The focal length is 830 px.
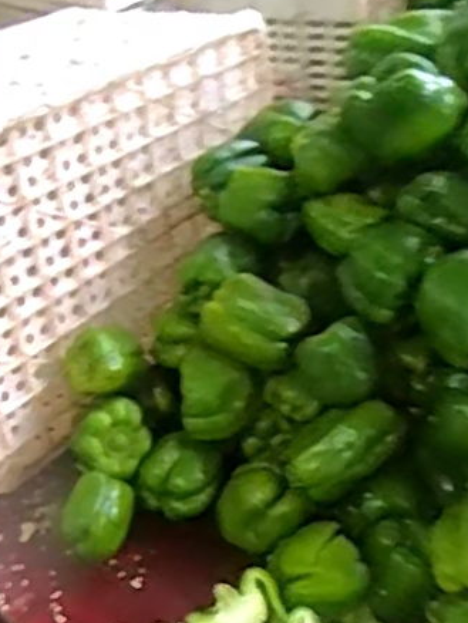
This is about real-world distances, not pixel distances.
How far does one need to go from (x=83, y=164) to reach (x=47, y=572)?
361 mm

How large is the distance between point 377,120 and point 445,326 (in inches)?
7.22

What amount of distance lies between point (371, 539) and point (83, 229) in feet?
1.214

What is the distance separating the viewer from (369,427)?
68.5cm

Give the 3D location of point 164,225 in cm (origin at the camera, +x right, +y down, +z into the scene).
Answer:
(-7.2, -8.7, 84.6)

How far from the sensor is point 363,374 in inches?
27.48

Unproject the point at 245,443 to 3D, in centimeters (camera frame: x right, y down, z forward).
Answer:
(0.9, 12.1, 76.9)

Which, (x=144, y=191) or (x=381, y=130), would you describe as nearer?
(x=381, y=130)

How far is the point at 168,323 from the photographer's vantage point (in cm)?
81.7

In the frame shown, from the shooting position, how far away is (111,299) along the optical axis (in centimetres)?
81.7

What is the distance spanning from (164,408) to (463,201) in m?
0.322

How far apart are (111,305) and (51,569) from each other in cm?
26.3

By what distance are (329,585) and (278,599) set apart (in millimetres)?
41

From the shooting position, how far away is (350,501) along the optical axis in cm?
70.1

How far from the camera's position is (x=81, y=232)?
0.765 metres

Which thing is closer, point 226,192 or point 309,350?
point 309,350

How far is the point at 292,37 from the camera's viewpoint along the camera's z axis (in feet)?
3.545

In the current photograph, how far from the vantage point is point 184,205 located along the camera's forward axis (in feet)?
2.858

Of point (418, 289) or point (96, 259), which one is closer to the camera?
point (418, 289)

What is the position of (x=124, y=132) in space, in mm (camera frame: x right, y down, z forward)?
(-104, -168, 782)

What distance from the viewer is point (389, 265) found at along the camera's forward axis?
69.5cm
